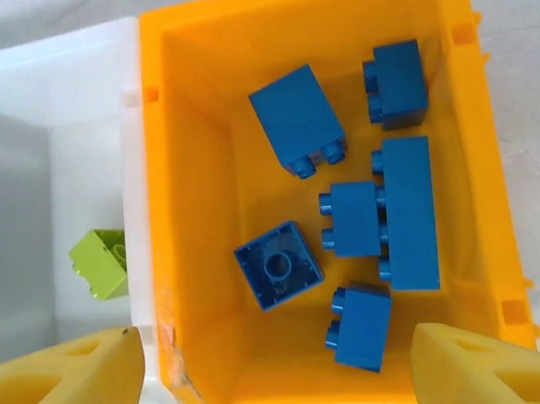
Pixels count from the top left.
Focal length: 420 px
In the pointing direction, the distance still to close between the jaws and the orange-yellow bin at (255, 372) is 73 millimetres.
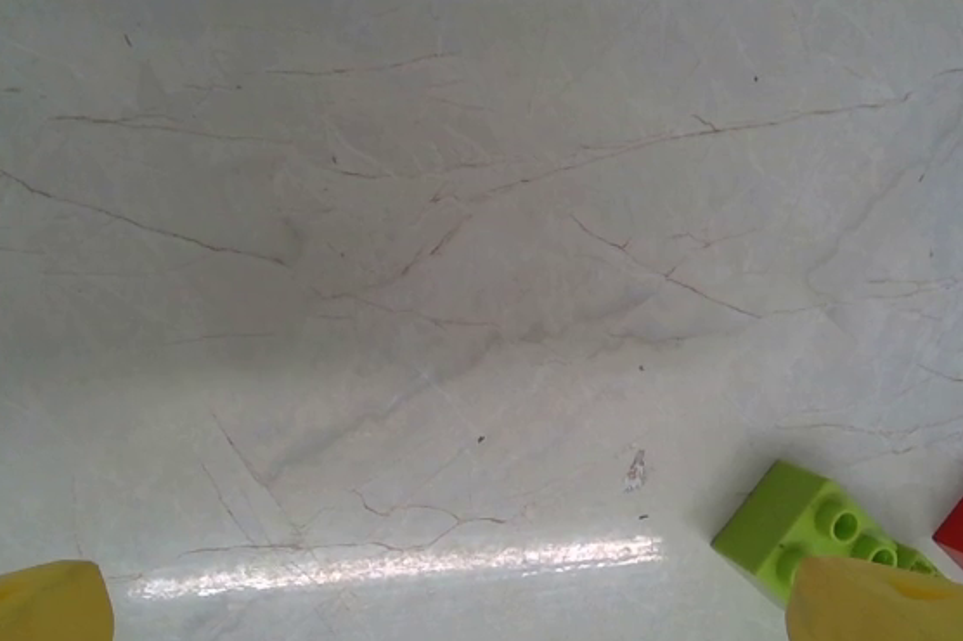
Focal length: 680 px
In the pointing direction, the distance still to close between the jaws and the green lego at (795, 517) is 66 millimetres.
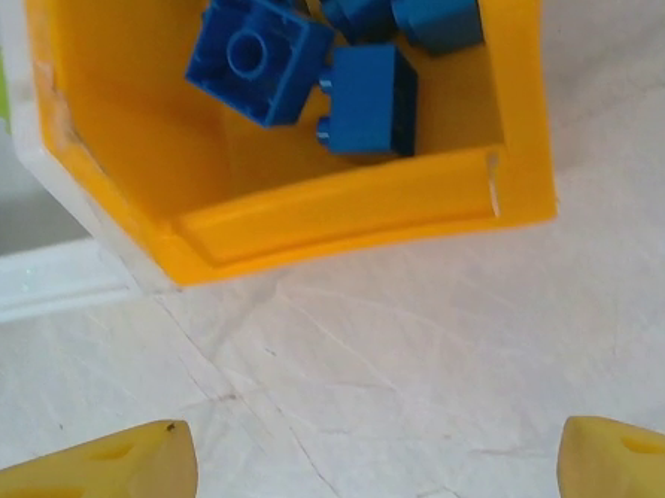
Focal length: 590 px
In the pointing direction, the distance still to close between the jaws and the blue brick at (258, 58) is 107 millimetres.
